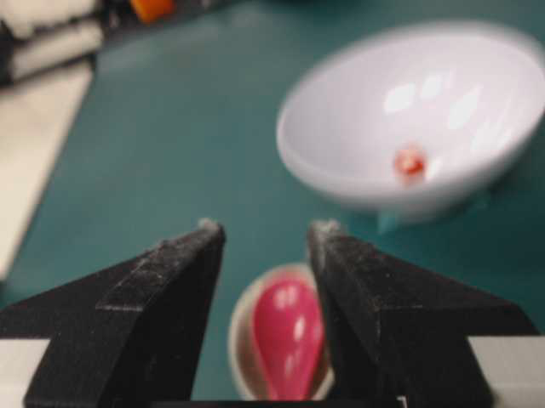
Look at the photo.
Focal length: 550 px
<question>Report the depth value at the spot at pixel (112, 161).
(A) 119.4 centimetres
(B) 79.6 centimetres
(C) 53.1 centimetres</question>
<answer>(C)</answer>
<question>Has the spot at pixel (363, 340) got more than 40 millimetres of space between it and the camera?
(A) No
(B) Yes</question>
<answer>(B)</answer>
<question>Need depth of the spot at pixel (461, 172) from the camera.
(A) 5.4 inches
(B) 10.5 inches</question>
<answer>(B)</answer>
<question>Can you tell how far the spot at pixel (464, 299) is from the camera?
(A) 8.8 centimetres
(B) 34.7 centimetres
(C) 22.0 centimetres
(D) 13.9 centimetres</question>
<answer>(A)</answer>
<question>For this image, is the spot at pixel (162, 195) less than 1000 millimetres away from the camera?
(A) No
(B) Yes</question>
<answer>(B)</answer>
